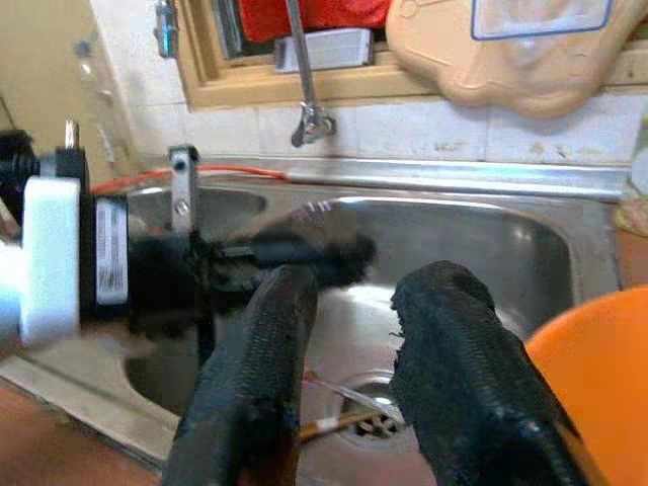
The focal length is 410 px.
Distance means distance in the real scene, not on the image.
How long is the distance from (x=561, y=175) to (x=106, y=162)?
0.82 meters

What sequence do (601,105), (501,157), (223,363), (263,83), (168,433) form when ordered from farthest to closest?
(263,83), (501,157), (601,105), (168,433), (223,363)

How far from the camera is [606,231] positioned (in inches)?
15.18

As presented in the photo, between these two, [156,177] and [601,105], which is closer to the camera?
[601,105]

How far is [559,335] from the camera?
18.1cm

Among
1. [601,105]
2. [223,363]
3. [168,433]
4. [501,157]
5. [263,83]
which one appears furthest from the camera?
[263,83]

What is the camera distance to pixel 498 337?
68 mm

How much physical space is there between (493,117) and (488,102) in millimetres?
25

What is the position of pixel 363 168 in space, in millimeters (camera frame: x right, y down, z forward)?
(62, -106, 604)

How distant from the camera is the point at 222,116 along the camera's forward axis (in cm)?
73.2

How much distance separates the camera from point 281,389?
0.203 ft

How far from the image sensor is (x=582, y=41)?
0.42 m

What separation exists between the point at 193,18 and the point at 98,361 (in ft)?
2.06

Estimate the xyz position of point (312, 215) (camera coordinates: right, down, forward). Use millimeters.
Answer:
(-13, -34, 554)

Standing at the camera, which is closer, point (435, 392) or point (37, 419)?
point (435, 392)

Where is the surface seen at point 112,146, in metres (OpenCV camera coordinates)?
(-0.428, -0.192, 0.830)

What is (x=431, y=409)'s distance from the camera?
0.08 metres

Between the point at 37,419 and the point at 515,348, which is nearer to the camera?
the point at 515,348

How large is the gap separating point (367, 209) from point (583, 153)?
265 mm

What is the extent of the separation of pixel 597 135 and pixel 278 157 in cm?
45.7

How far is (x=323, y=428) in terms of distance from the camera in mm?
422

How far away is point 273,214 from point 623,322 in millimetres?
419

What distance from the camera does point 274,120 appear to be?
67.9 cm
